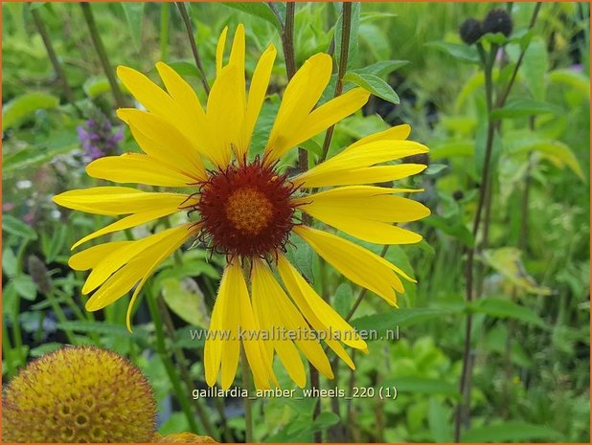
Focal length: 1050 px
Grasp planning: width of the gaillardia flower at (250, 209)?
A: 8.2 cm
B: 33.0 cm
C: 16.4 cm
A: 8.2 cm
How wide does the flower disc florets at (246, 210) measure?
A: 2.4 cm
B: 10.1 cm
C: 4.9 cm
A: 2.4 cm
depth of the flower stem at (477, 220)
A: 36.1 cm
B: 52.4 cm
A: 36.1 cm
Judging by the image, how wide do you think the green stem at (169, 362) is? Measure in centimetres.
0.3 cm
